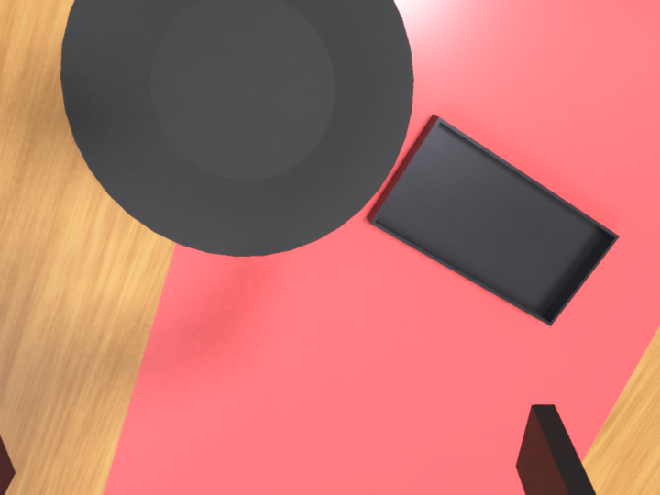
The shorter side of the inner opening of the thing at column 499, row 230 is 5.7cm.
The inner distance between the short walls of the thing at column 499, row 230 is 11.8cm.
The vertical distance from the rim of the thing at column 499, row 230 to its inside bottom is 0.9cm.
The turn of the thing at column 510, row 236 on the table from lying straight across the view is 32 degrees.
